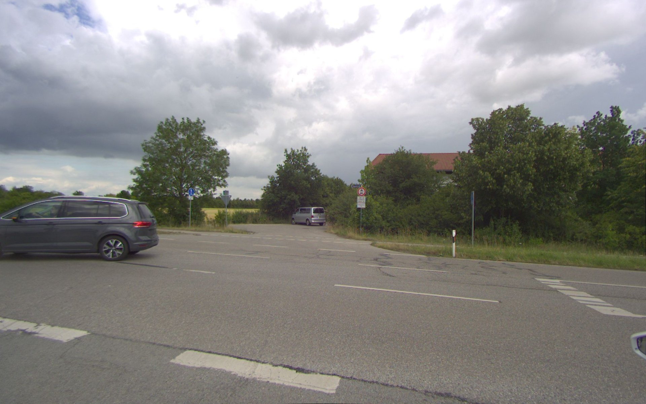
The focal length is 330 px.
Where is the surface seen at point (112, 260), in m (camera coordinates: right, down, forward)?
(-5.33, 1.34, 8.30)

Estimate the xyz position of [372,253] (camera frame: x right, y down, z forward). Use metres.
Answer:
(1.72, 1.72, 12.14)

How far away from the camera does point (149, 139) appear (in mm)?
27324

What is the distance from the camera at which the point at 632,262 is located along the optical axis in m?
11.2

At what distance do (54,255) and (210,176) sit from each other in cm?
1891

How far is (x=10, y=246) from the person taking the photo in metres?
8.24

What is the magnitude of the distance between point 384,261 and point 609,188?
1839 centimetres

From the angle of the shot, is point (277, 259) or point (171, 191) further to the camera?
point (171, 191)

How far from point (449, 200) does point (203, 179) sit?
18.4m

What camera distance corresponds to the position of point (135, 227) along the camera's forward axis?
8.92m

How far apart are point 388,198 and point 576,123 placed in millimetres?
16327

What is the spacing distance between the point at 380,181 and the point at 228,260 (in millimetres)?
21123

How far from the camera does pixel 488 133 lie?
67.3 feet

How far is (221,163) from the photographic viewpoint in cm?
3033

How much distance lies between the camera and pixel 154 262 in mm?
8402

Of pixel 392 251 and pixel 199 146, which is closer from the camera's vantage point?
pixel 392 251

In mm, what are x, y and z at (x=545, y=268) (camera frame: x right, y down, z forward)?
(6521, 1832, 9835)

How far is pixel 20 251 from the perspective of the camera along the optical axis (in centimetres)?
939

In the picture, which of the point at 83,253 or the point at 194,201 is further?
the point at 194,201

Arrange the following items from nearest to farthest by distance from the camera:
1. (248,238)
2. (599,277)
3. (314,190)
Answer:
1. (599,277)
2. (248,238)
3. (314,190)

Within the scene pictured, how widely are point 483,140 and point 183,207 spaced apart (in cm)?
2187

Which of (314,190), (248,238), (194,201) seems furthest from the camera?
(314,190)

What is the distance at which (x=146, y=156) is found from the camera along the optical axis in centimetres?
2536
